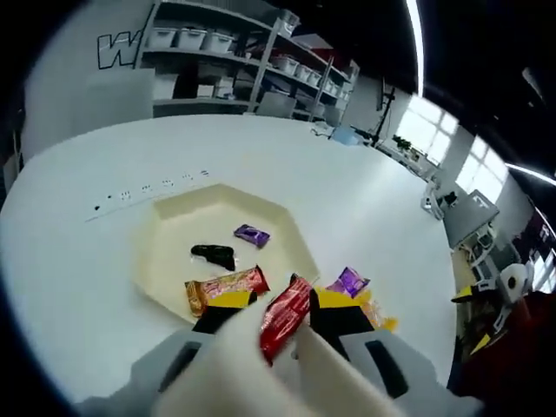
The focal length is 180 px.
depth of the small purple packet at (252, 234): 234 mm
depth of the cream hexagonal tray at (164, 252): 177 mm
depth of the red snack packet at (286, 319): 99 mm
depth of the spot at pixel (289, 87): 2945 mm
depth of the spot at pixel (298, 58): 2454 mm
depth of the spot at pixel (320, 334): 64 mm
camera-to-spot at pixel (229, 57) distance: 1409 mm
